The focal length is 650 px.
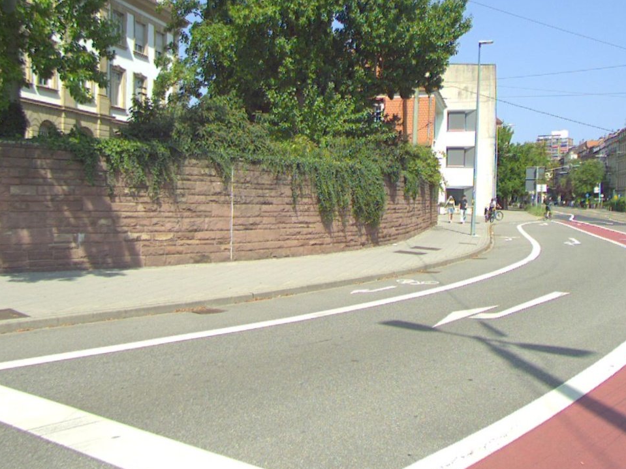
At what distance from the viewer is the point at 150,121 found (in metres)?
15.9

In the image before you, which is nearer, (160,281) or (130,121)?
(160,281)

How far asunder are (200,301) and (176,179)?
4.46m

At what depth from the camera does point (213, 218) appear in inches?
569

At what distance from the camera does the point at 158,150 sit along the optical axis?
13141 millimetres

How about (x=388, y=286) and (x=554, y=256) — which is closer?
(x=388, y=286)

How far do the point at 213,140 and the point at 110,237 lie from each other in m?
3.44

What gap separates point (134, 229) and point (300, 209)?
5111 millimetres

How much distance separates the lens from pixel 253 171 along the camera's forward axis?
15.3 metres

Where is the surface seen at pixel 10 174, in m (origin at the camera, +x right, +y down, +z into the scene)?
(-5.49, -1.04, 11.34)

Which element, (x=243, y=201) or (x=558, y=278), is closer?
(x=558, y=278)

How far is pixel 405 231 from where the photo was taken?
24473mm

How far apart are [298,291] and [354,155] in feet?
29.1

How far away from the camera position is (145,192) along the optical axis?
1317 cm

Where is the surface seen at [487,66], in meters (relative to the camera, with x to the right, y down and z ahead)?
(16.11, -15.01, 60.97)

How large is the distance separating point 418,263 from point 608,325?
7678mm

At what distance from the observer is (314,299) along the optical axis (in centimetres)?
1068

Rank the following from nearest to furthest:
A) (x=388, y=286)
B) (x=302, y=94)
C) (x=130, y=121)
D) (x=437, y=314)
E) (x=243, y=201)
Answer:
(x=437, y=314) → (x=388, y=286) → (x=243, y=201) → (x=130, y=121) → (x=302, y=94)

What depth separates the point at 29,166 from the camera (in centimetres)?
1151

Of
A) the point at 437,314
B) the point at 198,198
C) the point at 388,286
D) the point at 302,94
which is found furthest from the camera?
the point at 302,94

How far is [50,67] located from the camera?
11877 millimetres

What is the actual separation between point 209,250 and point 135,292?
4.36 metres

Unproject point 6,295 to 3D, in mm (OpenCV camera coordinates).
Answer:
(-4497, 855, 9211)
